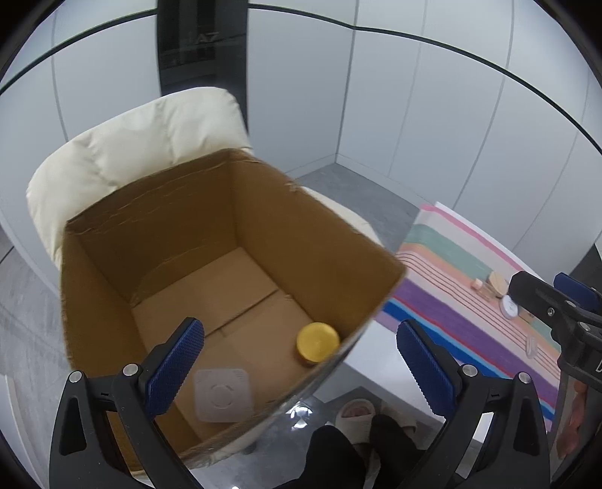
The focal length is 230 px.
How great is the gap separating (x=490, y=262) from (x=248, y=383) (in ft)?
1.97

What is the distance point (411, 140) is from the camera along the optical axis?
3.683 feet

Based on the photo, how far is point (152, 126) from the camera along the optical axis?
0.35 meters

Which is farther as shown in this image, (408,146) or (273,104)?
(408,146)

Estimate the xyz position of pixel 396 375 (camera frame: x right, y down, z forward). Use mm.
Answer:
(141, 176, 281)

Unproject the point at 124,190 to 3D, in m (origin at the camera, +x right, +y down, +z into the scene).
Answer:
(-0.231, -0.085, 0.233)

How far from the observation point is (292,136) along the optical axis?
1179mm

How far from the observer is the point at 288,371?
0.32 m

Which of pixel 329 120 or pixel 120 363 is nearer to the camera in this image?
pixel 120 363

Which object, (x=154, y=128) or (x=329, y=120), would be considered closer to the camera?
(x=154, y=128)

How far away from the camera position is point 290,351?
336 mm

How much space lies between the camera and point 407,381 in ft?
0.90

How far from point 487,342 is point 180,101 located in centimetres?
79.2

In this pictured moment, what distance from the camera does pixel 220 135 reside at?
16.93 inches

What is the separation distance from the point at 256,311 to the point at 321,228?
0.20m

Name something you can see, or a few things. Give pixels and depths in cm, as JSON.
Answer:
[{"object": "cardboard box", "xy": [113, 286], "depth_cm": 29.4}]

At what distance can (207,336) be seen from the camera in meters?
0.34

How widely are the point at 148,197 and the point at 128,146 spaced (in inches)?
7.68
